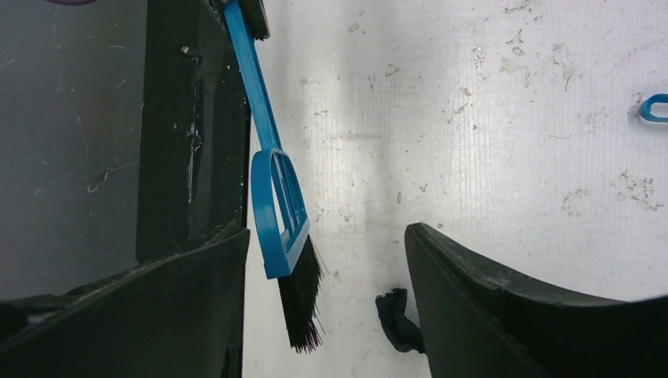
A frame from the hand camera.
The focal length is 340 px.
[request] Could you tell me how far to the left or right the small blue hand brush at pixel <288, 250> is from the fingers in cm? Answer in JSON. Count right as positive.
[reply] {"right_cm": -1.3}
